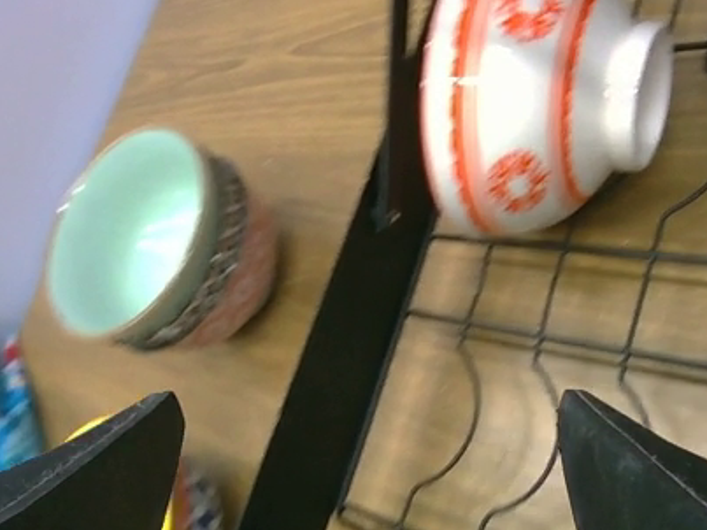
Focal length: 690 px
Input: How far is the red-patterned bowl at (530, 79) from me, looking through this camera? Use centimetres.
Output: ~21.7 centimetres
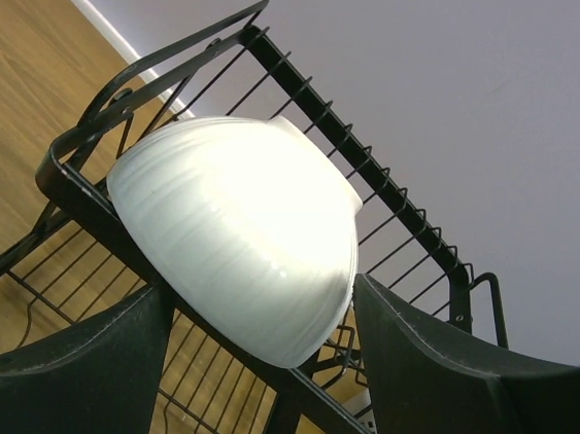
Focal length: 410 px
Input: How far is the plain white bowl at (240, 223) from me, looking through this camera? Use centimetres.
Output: ~12.8 centimetres
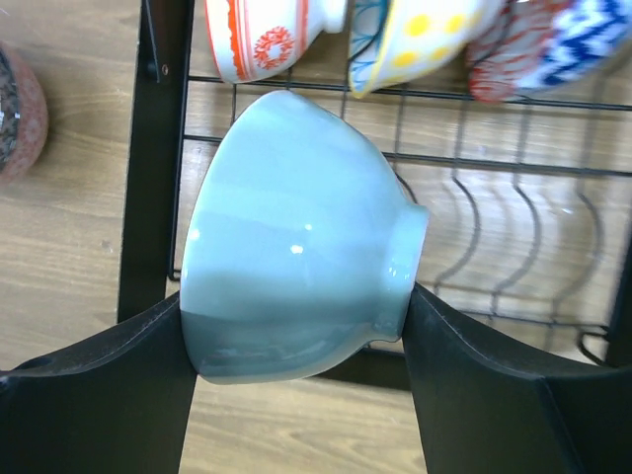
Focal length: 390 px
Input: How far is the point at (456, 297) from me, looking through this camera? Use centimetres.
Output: ~25.9 centimetres
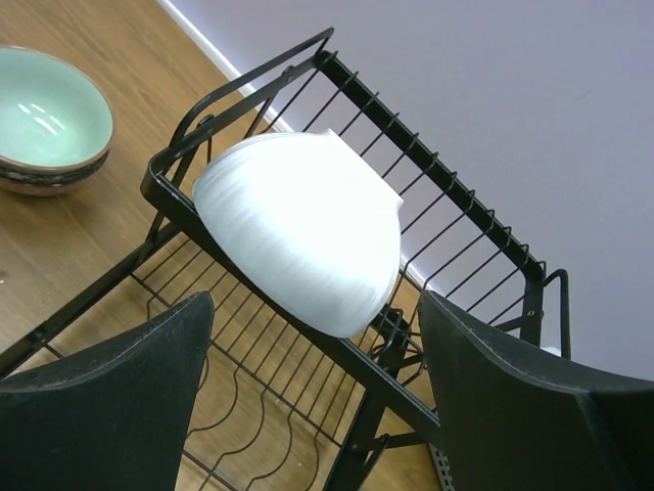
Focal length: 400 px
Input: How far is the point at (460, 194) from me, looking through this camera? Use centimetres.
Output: ~34.4 centimetres
